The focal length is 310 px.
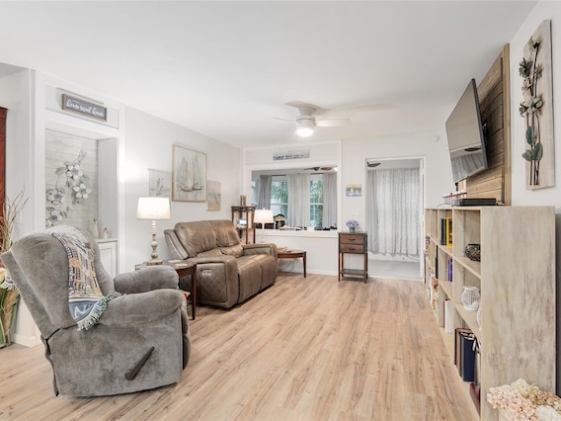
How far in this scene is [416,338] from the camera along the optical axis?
2.91 metres

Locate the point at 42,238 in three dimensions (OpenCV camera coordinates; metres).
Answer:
(-1.43, 0.17, 1.79)

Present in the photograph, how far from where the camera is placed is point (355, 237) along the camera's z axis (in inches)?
204

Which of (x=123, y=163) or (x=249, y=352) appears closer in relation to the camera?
(x=249, y=352)

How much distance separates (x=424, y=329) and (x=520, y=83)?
2.27 meters

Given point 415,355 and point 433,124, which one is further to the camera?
point 433,124

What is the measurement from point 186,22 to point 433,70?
2161 mm

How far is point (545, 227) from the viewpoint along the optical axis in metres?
1.63

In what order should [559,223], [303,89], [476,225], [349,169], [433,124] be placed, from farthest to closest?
[349,169] > [433,124] > [303,89] > [476,225] > [559,223]

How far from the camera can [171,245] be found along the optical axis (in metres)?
3.96

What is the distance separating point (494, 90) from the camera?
8.79ft

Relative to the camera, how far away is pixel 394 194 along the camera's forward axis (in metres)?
7.41

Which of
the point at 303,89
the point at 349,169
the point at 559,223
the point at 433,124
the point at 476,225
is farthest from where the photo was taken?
the point at 349,169

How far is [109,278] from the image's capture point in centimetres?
239

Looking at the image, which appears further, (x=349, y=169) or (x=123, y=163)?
(x=349, y=169)

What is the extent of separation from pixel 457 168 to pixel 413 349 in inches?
71.2

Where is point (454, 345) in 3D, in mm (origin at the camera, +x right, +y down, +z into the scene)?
(1305, 1013, 2369)

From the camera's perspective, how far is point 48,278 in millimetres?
1739

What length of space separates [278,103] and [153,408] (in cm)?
312

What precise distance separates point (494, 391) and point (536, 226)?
2.84 feet

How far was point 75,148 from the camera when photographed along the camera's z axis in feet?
11.5

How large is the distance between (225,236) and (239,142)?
1896 millimetres

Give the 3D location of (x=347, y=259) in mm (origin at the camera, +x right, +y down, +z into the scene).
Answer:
(1195, 884, 5619)
